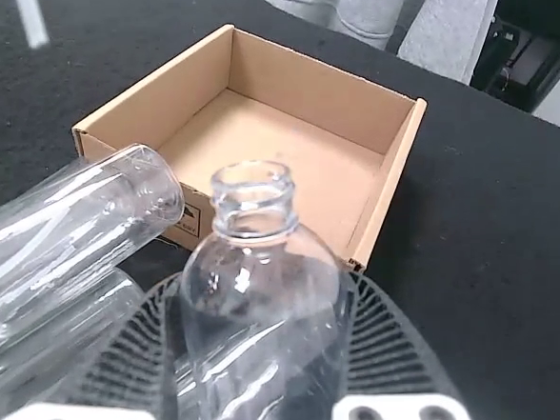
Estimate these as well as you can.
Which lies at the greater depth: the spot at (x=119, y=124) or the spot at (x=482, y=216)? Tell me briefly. Looks like the spot at (x=482, y=216).
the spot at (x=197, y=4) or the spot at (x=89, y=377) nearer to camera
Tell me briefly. Looks like the spot at (x=89, y=377).
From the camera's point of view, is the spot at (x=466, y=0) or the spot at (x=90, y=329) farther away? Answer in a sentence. That would be the spot at (x=466, y=0).
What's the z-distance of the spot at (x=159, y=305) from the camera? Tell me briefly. Roughly 110 millimetres from the viewpoint.
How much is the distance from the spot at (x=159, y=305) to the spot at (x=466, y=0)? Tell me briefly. Estimated: 647 millimetres.
